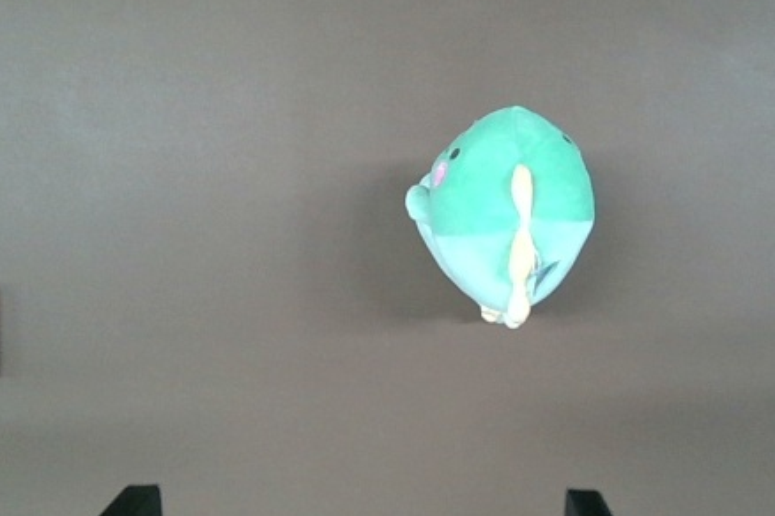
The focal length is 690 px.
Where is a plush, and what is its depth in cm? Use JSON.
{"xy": [503, 209], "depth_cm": 40.8}
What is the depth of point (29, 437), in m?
0.603
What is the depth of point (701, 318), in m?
0.580
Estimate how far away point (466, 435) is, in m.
0.594
